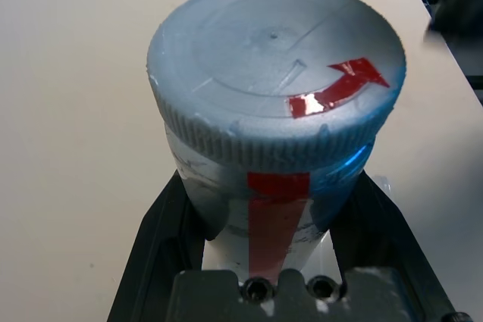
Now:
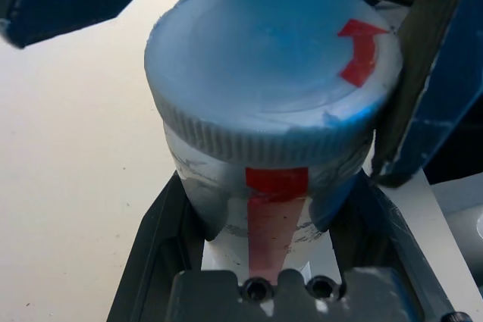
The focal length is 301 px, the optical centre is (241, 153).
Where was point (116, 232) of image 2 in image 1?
hidden
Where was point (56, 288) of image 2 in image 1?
[118, 255]
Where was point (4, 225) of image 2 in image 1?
[73, 192]
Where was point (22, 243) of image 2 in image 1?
[88, 210]
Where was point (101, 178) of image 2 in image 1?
[161, 157]
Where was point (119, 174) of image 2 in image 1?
hidden
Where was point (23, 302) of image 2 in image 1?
[88, 264]
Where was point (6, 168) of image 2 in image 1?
[76, 141]
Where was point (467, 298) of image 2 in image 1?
out of view
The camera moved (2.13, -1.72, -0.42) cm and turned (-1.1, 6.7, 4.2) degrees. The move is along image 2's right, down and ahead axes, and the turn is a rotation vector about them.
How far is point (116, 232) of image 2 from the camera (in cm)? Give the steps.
In image 1: hidden, so can't triangulate
Depth: about 22.7 cm
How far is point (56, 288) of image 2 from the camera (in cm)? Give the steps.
In image 1: (118, 255)
Lens distortion: small
Without the rotation = (118, 255) rotated by (1.1, -6.7, -4.2) degrees = (84, 265)
Parallax in x = 84 - 56 = 28 px
Pixels from centre = 84 - 241 = -157 px
Depth = (focal length * move right - pixels from centre * move ahead) / parallax = (301 * 2.13 - (-157) * (-0.42)) / 28 = (641.13 - 65.94) / 28 = 575.19 / 28 = 20.5 cm
